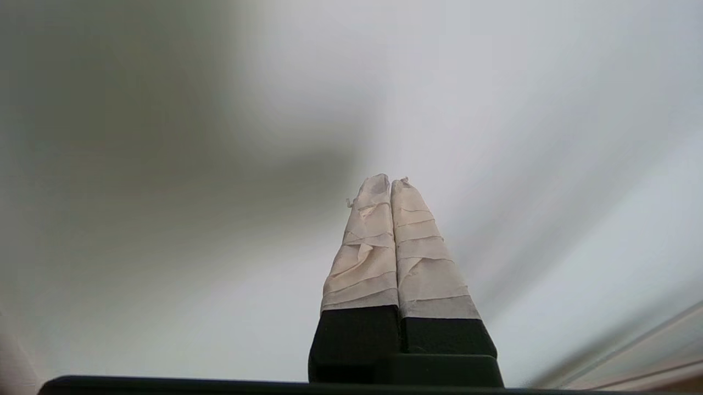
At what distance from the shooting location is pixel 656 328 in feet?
1.817

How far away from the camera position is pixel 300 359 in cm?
31.6

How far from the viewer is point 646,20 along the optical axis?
0.186 meters

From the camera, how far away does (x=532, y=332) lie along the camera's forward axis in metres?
0.435

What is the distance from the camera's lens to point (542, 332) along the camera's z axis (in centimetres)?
44.4

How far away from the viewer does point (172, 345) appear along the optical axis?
258mm

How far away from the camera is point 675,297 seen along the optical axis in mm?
487
